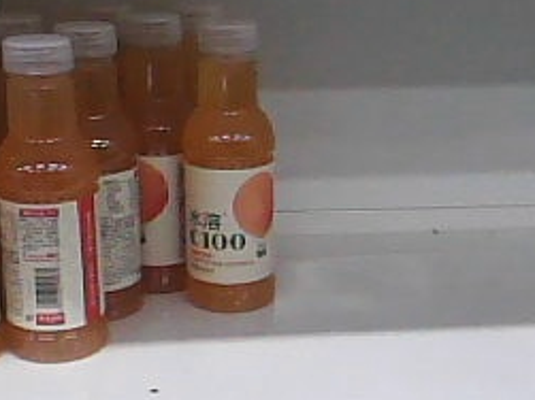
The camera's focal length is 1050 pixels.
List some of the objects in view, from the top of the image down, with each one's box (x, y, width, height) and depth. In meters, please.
- orange juice bottle: [179, 4, 45, 105]; 0.755 m
- orange juice bottle: [117, 13, 73, 281]; 0.719 m
- orange juice bottle: [183, 19, 92, 294]; 0.698 m
- orange juice bottle: [55, 21, 88, 300]; 0.667 m

